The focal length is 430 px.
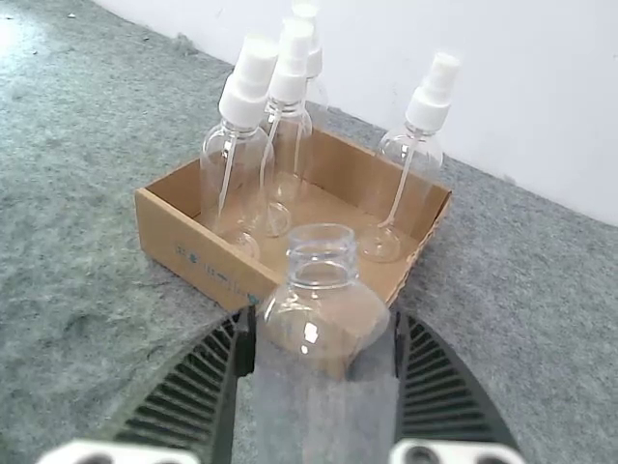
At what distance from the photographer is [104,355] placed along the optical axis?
0.231 meters

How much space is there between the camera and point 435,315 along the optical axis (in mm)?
283

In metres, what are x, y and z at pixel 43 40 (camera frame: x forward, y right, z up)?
(0.474, -0.298, 0.210)

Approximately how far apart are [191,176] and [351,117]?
0.260 meters

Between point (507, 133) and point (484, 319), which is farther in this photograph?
point (507, 133)

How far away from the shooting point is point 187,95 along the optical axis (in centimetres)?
45.0

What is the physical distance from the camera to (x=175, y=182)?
0.935 feet

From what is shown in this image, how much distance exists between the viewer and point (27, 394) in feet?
0.694

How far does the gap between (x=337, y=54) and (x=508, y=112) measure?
18.9 centimetres

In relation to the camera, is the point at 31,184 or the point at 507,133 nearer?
the point at 31,184

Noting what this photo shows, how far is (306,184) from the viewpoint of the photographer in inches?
14.71

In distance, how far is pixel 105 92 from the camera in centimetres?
41.9

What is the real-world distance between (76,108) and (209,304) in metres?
0.251

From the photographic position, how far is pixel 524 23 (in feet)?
1.240

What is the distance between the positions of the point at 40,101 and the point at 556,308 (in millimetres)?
455

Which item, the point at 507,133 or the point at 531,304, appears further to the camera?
the point at 507,133

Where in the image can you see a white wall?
[541, 87]

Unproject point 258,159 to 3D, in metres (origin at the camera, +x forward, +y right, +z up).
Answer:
(0.259, -0.035, 0.043)
